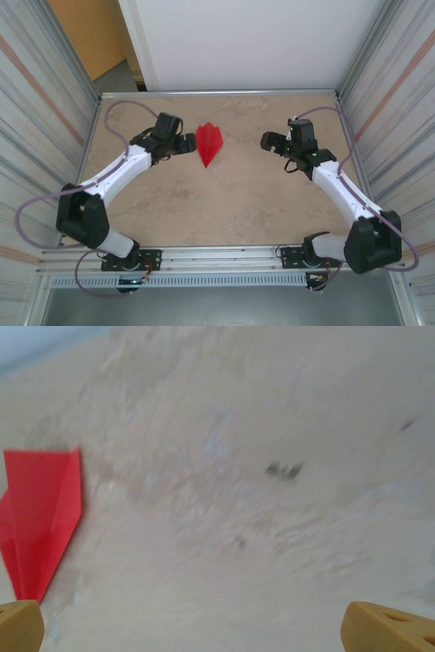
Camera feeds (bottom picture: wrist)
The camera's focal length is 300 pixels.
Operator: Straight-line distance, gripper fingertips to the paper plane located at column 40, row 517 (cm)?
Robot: Approximately 30.0 cm.
